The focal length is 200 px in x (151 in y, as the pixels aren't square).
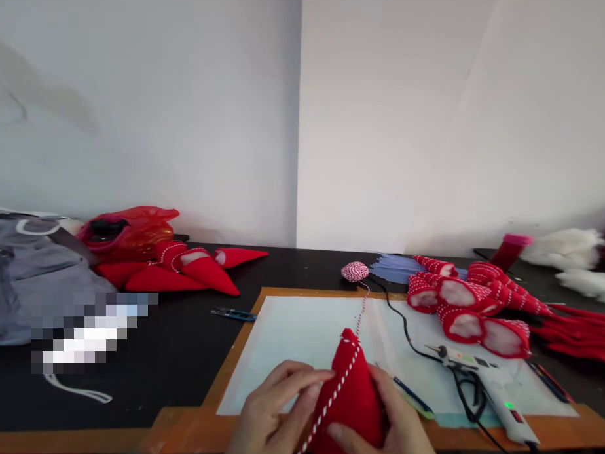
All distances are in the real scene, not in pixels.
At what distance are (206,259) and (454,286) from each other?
63.2cm

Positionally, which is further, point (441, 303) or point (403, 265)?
point (403, 265)

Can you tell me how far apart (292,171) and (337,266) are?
44.0 cm

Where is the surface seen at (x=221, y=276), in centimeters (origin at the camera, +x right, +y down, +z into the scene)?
(-20.3, 17.1, 57.3)

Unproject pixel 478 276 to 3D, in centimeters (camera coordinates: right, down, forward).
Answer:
(52.0, 19.5, 52.2)

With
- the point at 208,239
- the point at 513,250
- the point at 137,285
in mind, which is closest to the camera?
the point at 137,285

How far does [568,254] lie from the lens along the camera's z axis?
24.12 inches

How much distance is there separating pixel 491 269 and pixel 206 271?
0.81 meters

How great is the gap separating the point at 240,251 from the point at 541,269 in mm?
1154

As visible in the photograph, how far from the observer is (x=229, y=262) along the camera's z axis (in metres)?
0.63

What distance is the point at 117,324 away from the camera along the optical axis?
1.512ft

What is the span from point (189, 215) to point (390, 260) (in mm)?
775

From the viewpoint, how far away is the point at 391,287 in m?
0.55

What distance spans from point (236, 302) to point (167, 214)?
0.50m

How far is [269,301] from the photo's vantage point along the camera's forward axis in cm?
51.1

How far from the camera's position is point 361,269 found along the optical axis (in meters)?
0.57

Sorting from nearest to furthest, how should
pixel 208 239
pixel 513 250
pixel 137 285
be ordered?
pixel 137 285 → pixel 513 250 → pixel 208 239

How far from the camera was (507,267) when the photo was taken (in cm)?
63.0

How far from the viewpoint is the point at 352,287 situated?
559 mm

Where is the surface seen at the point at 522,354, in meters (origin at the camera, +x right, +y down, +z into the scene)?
(0.396, 0.308, 0.301)

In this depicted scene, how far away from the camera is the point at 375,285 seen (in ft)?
1.85

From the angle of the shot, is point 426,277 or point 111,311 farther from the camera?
point 426,277

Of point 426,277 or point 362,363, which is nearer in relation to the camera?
point 362,363
